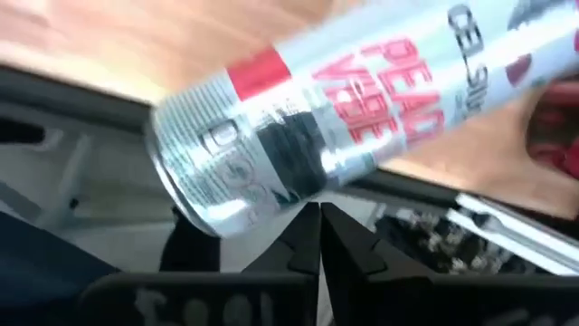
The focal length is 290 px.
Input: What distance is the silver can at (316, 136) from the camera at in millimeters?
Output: 89
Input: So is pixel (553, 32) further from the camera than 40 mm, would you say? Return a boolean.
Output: true
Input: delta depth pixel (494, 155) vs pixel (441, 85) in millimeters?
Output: 99
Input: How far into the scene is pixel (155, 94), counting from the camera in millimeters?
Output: 129
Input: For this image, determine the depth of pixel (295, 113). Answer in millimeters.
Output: 87
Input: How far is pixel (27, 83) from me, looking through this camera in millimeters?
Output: 116
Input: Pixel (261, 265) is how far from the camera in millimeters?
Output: 61
